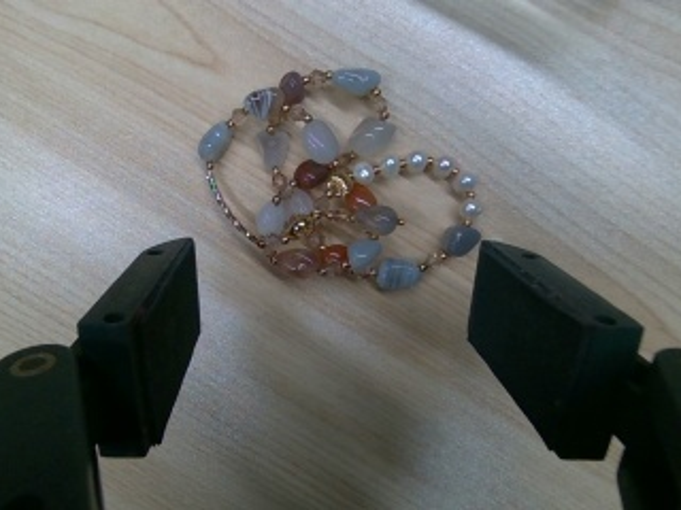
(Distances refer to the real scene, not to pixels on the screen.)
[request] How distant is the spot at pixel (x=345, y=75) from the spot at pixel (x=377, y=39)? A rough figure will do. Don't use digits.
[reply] Thirteen millimetres
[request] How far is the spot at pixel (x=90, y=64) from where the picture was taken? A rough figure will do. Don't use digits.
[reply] One hundred seventeen millimetres
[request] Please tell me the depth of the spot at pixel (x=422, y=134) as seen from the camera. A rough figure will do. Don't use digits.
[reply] One hundred twenty millimetres
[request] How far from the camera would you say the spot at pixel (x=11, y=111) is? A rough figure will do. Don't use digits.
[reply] One hundred eighteen millimetres
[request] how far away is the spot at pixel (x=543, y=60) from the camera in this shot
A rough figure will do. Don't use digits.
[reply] One hundred nineteen millimetres
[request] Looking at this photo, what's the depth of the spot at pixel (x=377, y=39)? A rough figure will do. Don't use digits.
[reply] One hundred eighteen millimetres
